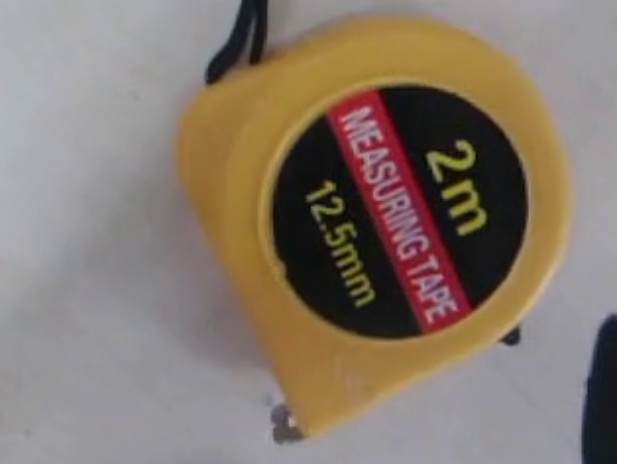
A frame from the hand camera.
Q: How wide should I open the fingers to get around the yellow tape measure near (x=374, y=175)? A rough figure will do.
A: 6 cm
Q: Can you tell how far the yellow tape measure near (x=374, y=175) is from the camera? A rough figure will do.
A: 16 cm
